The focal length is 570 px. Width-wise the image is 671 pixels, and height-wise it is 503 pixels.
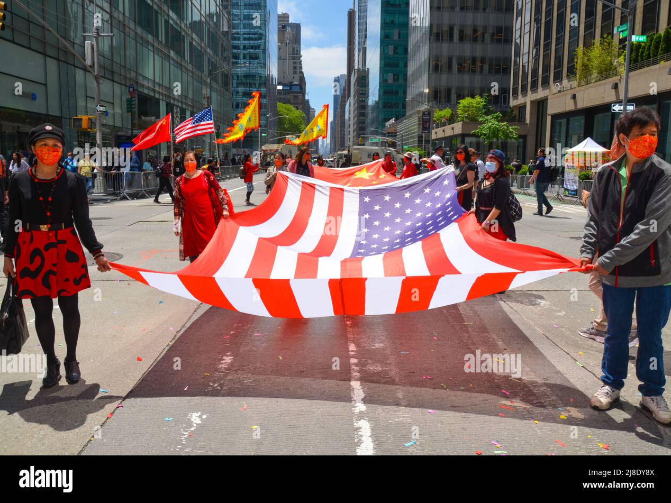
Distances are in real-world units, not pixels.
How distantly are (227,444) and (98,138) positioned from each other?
2703cm

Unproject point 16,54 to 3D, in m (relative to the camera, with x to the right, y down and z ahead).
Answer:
(-13.98, -8.62, 25.01)

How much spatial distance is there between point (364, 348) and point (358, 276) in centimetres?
73

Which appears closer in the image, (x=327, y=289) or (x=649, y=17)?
(x=327, y=289)

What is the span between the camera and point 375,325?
667cm

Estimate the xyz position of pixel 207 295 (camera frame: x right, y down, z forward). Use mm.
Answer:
(-1089, 379, 4865)

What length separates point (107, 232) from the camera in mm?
14292

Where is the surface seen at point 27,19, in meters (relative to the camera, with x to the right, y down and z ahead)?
(-13.88, -10.48, 25.78)

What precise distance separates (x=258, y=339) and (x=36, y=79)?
2624cm

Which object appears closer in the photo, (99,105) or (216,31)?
(99,105)

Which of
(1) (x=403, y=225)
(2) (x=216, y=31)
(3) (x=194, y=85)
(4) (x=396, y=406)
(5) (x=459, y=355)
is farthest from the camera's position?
(2) (x=216, y=31)

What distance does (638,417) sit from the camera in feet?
13.6

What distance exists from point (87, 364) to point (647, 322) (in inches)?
183

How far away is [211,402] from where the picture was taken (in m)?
4.39

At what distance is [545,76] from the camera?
55.1 meters

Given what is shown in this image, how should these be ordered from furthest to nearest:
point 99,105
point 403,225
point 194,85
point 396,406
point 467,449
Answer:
point 194,85
point 99,105
point 403,225
point 396,406
point 467,449

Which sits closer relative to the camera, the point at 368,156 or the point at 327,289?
the point at 327,289

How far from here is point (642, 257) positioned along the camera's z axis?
3.90 metres

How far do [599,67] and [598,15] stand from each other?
7.04m

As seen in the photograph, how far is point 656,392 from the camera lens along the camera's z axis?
13.3 ft

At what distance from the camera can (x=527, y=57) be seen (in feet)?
198

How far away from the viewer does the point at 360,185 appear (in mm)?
14272

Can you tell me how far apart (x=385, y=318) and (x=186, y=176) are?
319 cm
